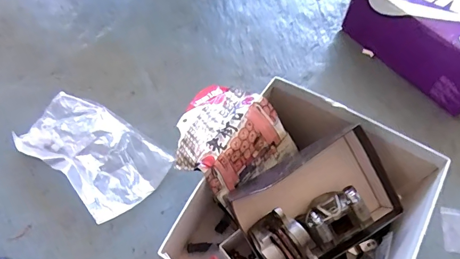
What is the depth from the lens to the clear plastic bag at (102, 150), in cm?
68.6
